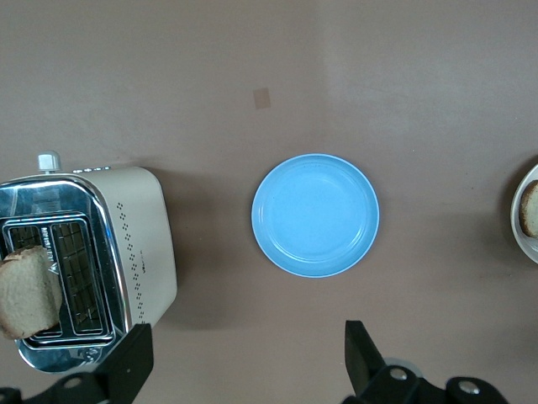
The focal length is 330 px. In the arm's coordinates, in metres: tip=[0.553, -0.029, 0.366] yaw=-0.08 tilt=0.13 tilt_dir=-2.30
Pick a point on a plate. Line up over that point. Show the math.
Plate: pixel (314, 206)
Where the gripper would land: (283, 200)
Offset right in the image ≈ 0.050 m
Offset up in the image ≈ -0.011 m
Image right, in the arm's axes = (cos(yaw), sin(yaw)) = (cos(-0.08), sin(-0.08)) = (0.997, -0.080)
Image up, in the arm's axes = (-sin(yaw), cos(yaw)) = (0.080, 0.997)
Move = offset right · image right + offset up · image up = 0.050 · (0.997, -0.080) + (-0.011) · (0.080, 0.997) = (0.049, -0.015) m
Goal = tip + move = (0.553, -0.029) + (0.049, -0.015) = (0.602, -0.044) m
Distance to move = √(0.049² + (-0.015)²) = 0.051 m
Lined up already (within 0.02 m)? 0.051 ≥ 0.02, so no
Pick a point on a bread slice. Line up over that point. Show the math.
Bread slice: pixel (30, 292)
Where the gripper would land: (283, 200)
Offset right in the image ≈ -0.287 m
Offset up in the image ≈ -0.072 m
Image right, in the arm's axes = (cos(yaw), sin(yaw)) = (cos(-0.08), sin(-0.08)) = (0.997, -0.080)
Image up, in the arm's axes = (-sin(yaw), cos(yaw)) = (0.080, 0.997)
Move = offset right · image right + offset up · image up = -0.287 · (0.997, -0.080) + (-0.072) · (0.080, 0.997) = (-0.292, -0.049) m
Goal = tip + move = (0.553, -0.029) + (-0.292, -0.049) = (0.261, -0.078) m
Distance to move = √((-0.292)² + (-0.049)²) = 0.296 m
Lined up already (within 0.02 m)? 0.296 ≥ 0.02, so no
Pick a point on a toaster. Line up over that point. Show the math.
Toaster: pixel (97, 219)
Where the gripper would land: (283, 200)
Offset right in the image ≈ -0.203 m
Offset up in the image ≈ 0.011 m (as if seen from straight overhead; perspective puts the point's pixel below the landing spot)
Image right, in the arm's axes = (cos(yaw), sin(yaw)) = (cos(-0.08), sin(-0.08)) = (0.997, -0.080)
Image up, in the arm's axes = (-sin(yaw), cos(yaw)) = (0.080, 0.997)
Move = offset right · image right + offset up · image up = -0.203 · (0.997, -0.080) + 0.011 · (0.080, 0.997) = (-0.202, 0.027) m
Goal = tip + move = (0.553, -0.029) + (-0.202, 0.027) = (0.351, -0.002) m
Distance to move = √((-0.202)² + 0.027²) = 0.204 m
Lined up already (within 0.02 m)? 0.204 ≥ 0.02, so no
